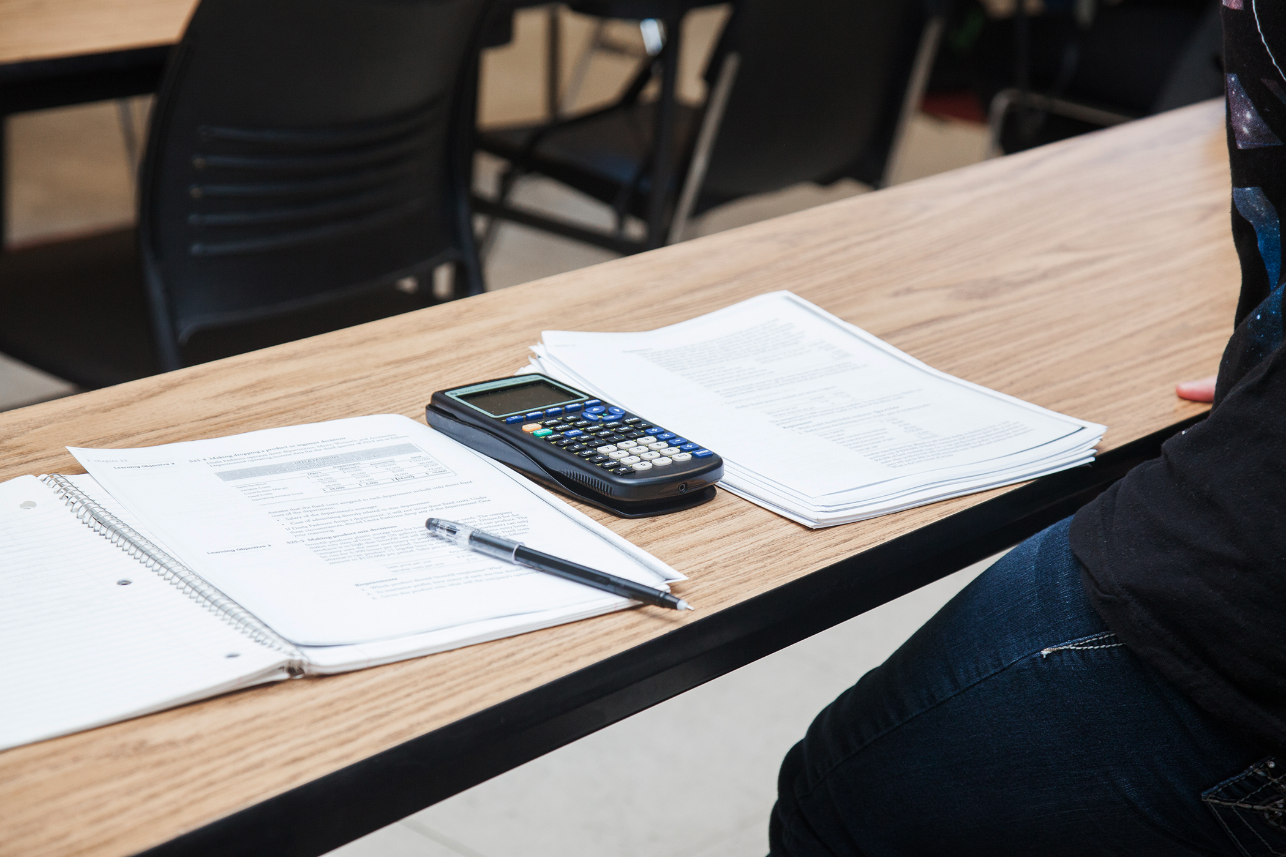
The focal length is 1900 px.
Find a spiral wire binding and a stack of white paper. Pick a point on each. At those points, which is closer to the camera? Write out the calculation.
Spiral wire binding: pixel (171, 569), depth ≈ 82.7 cm
Stack of white paper: pixel (818, 410), depth ≈ 102.7 cm
Comparison: 82.7 < 102.7
Closer: spiral wire binding
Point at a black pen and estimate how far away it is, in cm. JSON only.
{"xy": [548, 564], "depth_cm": 85.3}
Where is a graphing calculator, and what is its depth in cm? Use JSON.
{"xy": [579, 445], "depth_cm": 93.9}
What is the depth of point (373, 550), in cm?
85.9
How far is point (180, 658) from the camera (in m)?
0.776
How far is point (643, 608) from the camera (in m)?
0.849
